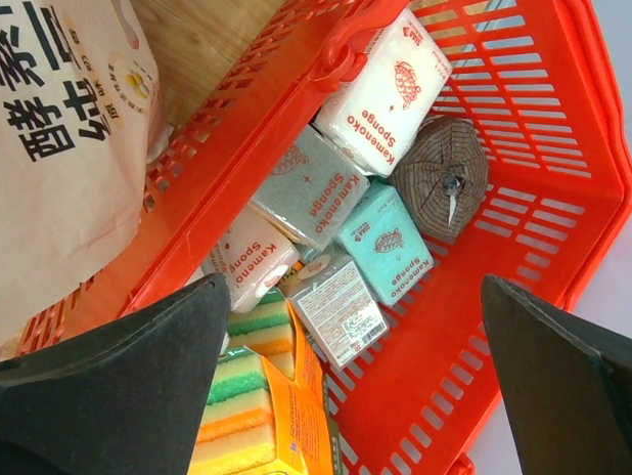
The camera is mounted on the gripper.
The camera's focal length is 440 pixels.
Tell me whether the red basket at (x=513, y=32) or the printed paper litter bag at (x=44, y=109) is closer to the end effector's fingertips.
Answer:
the printed paper litter bag
